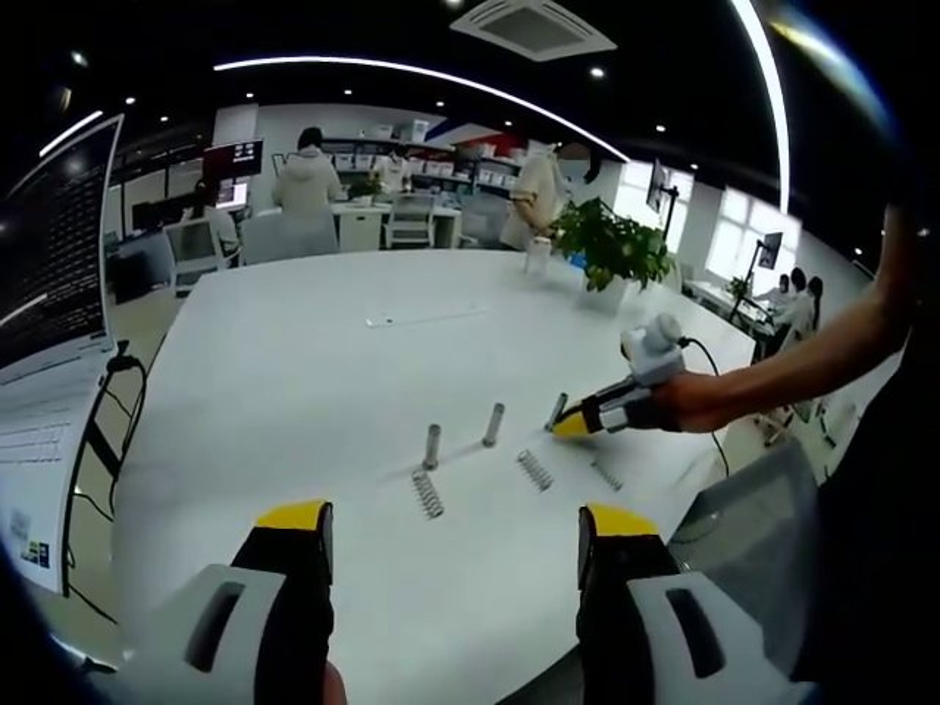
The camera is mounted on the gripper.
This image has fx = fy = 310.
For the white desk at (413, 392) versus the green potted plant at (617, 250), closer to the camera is the white desk.
